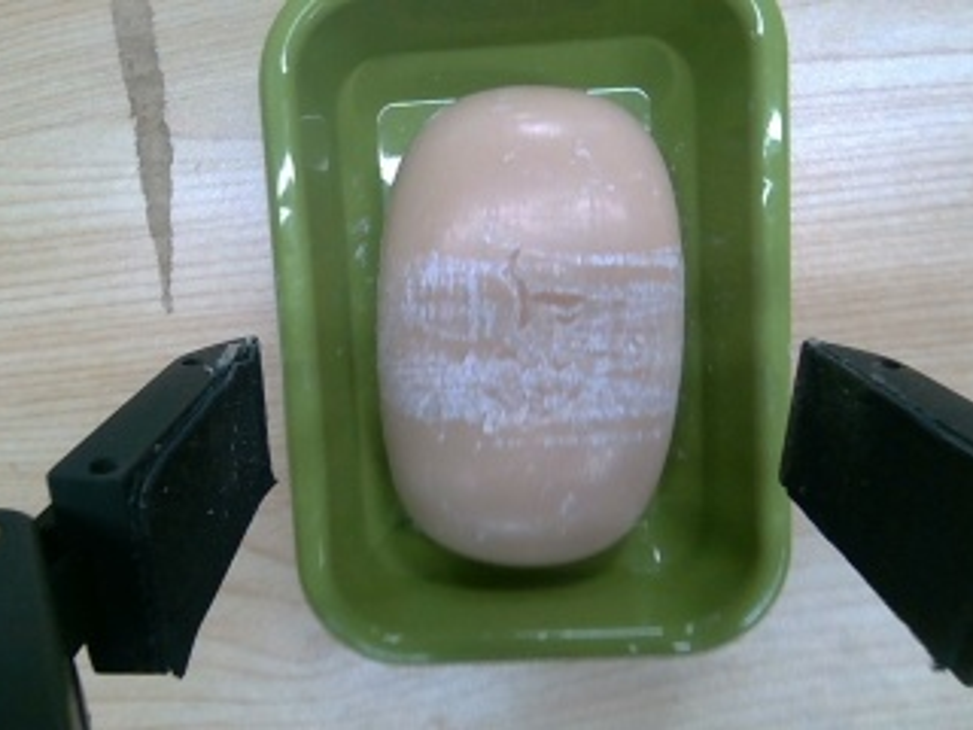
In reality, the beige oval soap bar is 0.06 m wide.
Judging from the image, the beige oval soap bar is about 0.09 m long.
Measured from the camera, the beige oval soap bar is 0.12 m away.
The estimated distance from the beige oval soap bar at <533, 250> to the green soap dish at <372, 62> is 0.06 m.
